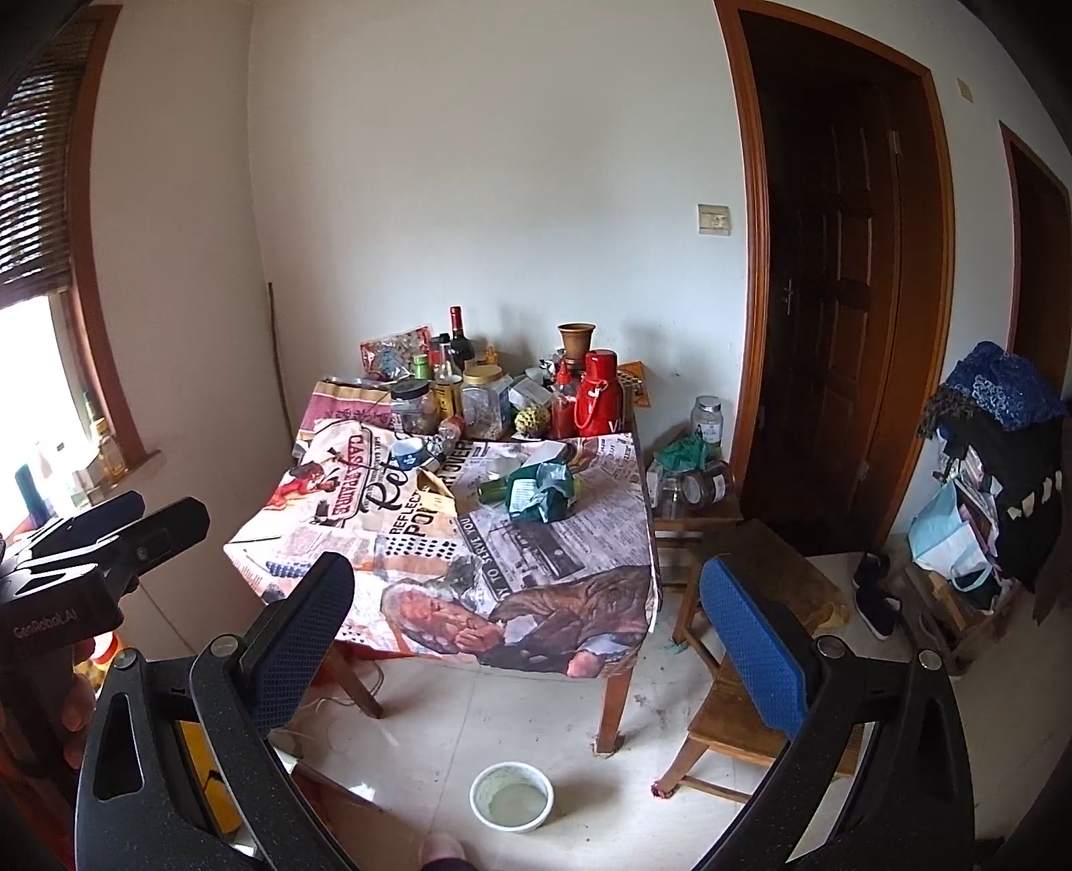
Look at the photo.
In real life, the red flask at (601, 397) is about 17.6 centimeters long.
